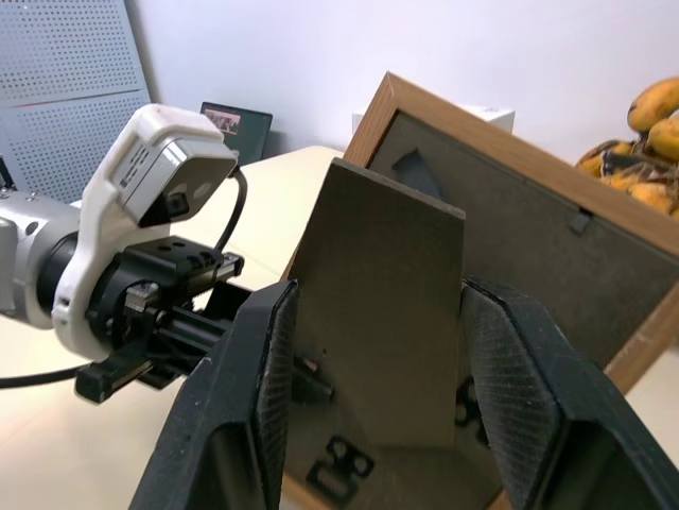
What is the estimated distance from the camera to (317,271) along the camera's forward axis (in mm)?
114

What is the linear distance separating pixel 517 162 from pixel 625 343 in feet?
0.24

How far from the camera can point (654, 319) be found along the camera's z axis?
13.8 centimetres

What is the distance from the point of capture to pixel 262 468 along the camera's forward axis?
2.47 inches

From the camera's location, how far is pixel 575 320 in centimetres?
14.5

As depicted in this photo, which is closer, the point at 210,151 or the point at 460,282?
the point at 460,282

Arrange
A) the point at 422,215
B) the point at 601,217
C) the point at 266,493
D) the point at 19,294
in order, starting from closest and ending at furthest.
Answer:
the point at 266,493, the point at 422,215, the point at 601,217, the point at 19,294

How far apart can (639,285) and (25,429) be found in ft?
1.25

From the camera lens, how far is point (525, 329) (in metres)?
0.07

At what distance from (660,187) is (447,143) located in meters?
0.31

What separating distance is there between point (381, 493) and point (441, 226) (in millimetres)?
121

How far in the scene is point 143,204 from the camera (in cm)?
16.9

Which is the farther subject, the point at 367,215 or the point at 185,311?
the point at 185,311

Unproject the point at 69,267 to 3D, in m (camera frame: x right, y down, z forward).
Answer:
(-0.112, 0.005, 0.176)

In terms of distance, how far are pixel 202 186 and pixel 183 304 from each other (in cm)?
5.4

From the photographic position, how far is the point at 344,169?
102mm

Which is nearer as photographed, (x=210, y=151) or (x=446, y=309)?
(x=446, y=309)

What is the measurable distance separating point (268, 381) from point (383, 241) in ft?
0.16

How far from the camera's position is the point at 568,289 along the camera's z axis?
14.4 centimetres

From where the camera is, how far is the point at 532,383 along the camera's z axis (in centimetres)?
6.4

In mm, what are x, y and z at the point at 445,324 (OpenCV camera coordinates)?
(28, 18, 107)

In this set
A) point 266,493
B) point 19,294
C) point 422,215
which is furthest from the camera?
point 19,294

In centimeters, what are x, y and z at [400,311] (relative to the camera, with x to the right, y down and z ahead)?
(1.7, 1.5, 10.9)
